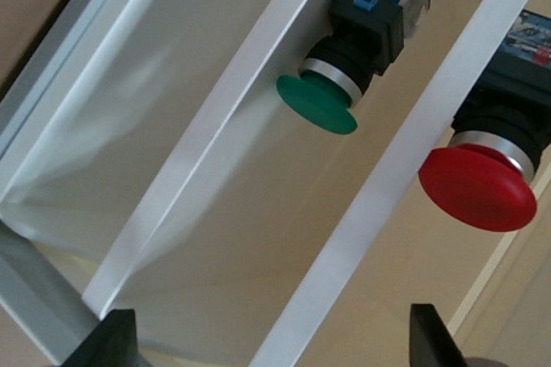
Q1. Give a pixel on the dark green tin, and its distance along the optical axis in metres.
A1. dark green tin not visible

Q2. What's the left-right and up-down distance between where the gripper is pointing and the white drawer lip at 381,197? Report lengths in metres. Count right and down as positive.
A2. [0.033, -0.047]

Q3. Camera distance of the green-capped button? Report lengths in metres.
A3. 0.188

